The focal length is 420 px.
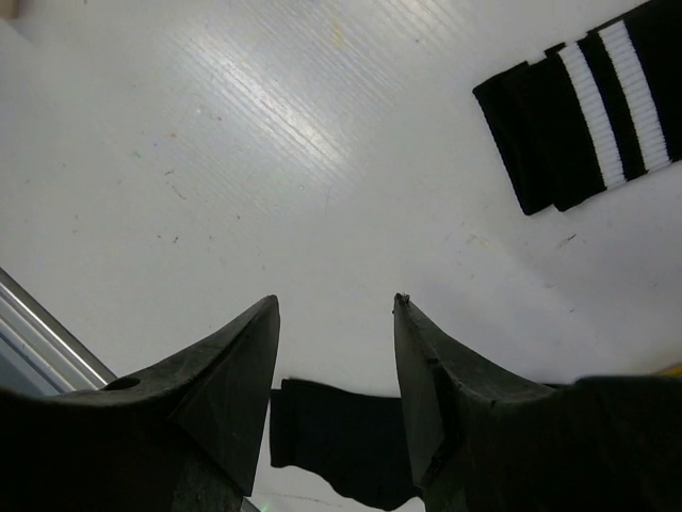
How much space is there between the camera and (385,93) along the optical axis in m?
0.23

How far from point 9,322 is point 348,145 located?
426mm

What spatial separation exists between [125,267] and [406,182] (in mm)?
252

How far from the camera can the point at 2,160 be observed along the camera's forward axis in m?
0.36

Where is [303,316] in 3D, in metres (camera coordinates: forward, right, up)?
(0.307, -0.034, -0.046)

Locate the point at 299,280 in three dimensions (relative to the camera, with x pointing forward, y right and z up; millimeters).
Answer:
(297, -35, -18)

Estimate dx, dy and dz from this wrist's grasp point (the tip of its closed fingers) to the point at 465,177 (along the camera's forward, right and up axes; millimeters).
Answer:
(87, 71, 61)

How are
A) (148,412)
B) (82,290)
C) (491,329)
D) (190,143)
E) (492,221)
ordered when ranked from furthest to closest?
(82,290) > (190,143) > (491,329) > (492,221) > (148,412)

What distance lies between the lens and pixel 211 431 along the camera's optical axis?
79 millimetres

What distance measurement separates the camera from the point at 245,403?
0.10 meters

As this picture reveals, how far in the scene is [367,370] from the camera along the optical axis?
30.4 cm

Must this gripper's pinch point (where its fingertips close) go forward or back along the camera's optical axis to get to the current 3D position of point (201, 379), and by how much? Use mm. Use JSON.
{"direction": "back", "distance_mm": 70}

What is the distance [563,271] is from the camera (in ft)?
0.77

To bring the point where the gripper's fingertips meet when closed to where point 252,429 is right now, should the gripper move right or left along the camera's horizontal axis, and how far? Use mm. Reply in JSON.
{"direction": "left", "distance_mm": 20}

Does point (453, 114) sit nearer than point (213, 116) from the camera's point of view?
Yes

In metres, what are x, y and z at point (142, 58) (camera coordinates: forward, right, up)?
(0.280, -0.140, 0.132)

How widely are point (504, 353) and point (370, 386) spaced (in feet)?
0.33

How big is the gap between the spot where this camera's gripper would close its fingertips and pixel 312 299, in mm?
152

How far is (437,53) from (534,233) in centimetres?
11.1

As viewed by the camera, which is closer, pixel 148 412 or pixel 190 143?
pixel 148 412

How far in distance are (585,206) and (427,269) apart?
94 millimetres

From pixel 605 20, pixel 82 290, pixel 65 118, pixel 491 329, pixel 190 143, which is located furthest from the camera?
pixel 82 290

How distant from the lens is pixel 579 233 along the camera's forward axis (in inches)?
8.88

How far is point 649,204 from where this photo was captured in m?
0.21

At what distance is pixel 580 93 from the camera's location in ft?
0.65

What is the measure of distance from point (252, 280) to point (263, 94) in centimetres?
13.1

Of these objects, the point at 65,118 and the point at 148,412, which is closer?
the point at 148,412
